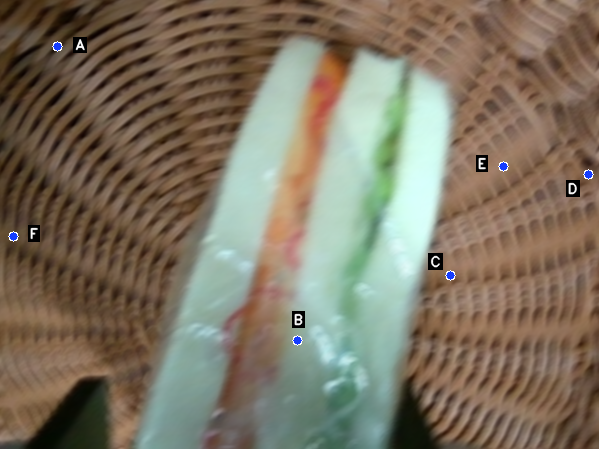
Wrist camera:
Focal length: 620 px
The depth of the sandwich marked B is 13 centimeters.
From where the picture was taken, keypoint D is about 18 centimeters away.
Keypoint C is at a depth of 20 centimeters.
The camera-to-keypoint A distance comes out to 19 centimeters.
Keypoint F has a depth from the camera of 21 centimeters.
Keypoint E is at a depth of 19 centimeters.
